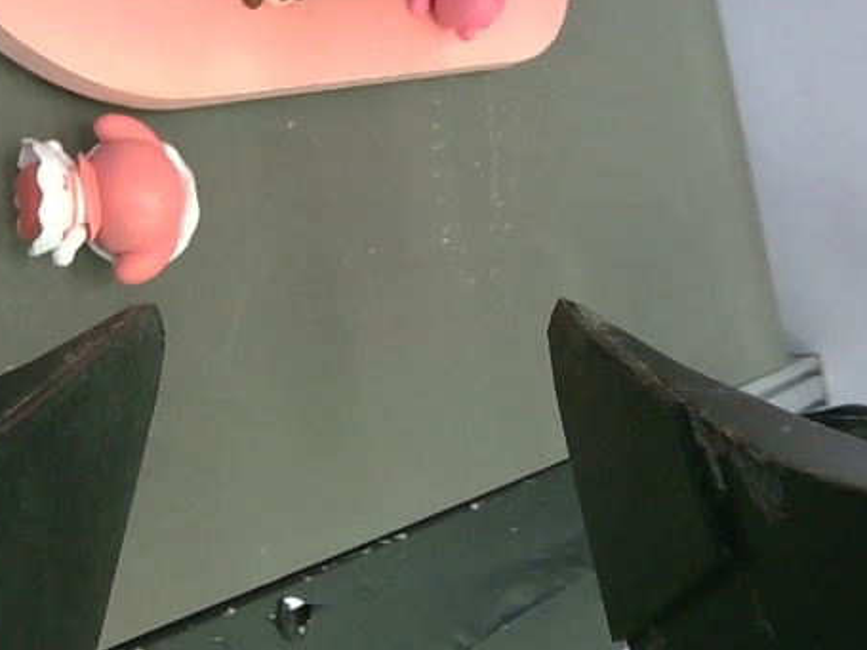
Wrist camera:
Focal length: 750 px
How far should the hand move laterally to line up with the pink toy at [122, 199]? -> For the pink toy at [122, 199]: 7.7 centimetres left.
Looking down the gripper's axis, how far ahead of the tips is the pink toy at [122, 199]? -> 8.4 centimetres from the fingertips.
